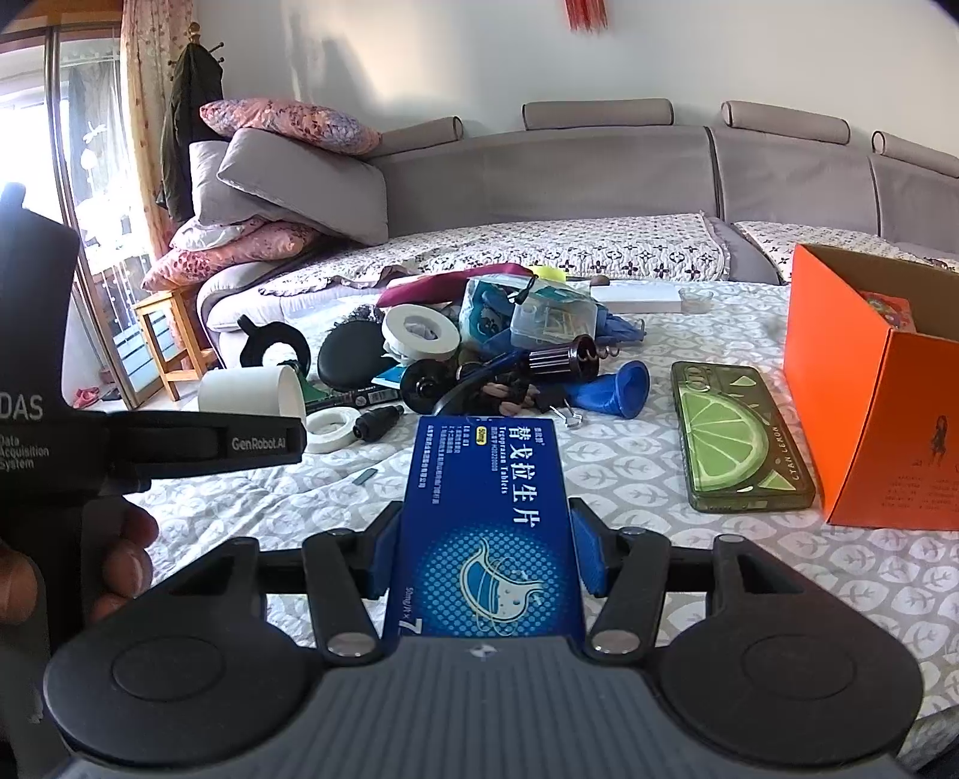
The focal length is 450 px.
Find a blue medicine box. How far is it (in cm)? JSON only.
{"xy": [486, 528], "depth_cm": 10.1}
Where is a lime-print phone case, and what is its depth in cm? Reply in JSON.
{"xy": [738, 438], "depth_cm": 19.7}
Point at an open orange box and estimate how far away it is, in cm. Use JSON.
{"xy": [869, 390], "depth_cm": 11.7}
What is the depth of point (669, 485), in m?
0.189
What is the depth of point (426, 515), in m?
0.103
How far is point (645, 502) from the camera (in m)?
0.182
